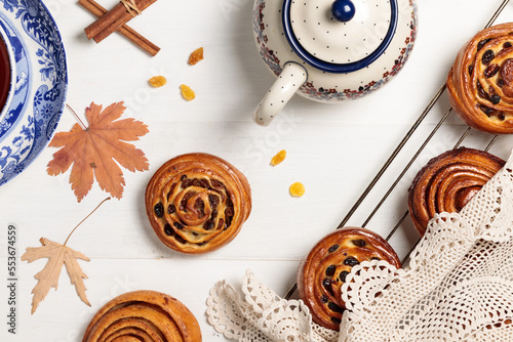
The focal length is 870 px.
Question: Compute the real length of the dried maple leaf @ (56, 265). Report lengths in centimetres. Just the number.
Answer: 11.8

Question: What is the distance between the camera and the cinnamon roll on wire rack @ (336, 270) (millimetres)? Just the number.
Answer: 695

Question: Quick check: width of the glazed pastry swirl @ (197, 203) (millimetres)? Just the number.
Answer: 85

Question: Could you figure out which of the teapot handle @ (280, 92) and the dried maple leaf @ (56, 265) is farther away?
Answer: dried maple leaf

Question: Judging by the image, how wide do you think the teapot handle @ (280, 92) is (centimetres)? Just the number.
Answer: 1.6

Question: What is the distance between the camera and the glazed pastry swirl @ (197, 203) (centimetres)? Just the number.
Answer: 70.7

